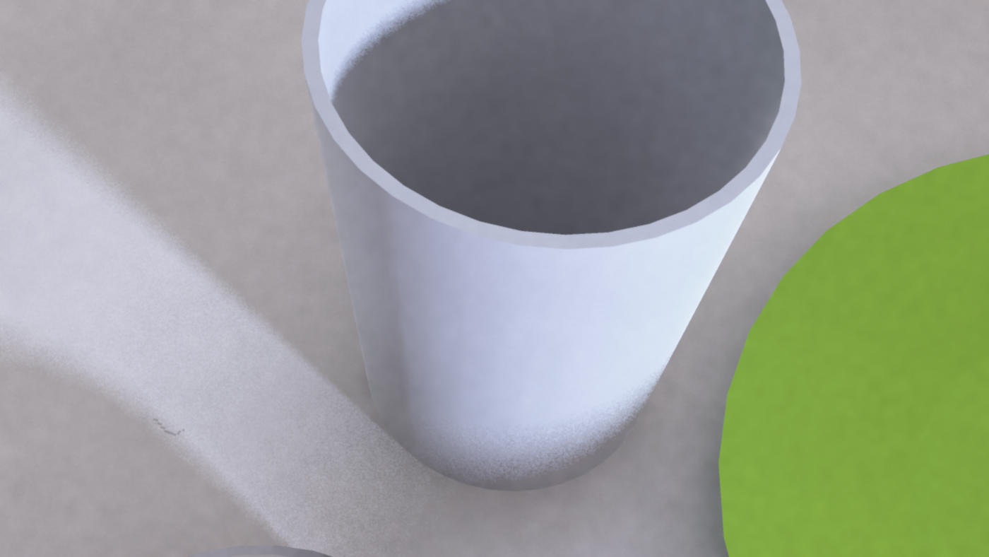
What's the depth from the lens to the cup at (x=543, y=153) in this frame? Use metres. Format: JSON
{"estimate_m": 0.435}
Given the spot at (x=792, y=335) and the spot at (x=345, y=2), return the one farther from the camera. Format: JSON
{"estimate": "spot at (x=792, y=335)"}
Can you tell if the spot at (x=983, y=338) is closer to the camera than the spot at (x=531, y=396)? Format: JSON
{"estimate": false}
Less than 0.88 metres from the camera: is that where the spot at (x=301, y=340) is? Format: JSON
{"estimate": true}
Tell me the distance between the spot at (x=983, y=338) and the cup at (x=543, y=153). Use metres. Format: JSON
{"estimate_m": 0.112}
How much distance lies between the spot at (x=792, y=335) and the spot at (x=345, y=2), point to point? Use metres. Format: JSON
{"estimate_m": 0.134}
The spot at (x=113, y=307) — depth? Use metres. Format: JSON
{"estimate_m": 0.448}
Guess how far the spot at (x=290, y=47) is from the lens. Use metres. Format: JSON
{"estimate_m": 0.497}
